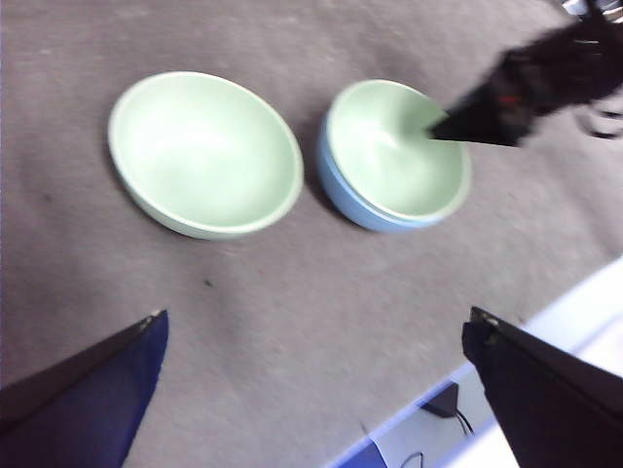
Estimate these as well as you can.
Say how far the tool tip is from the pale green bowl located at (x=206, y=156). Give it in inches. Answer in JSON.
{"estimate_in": 11.1}
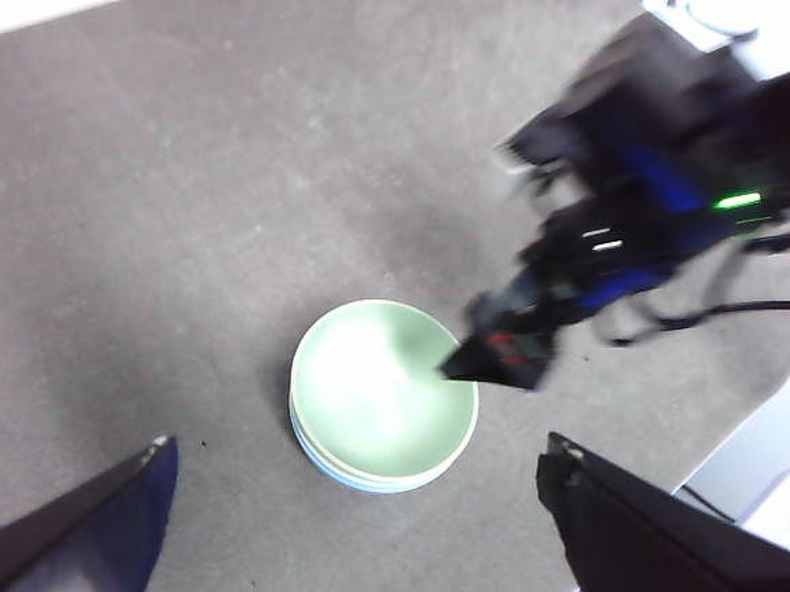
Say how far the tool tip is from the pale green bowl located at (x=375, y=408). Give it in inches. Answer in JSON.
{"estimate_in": 15.4}
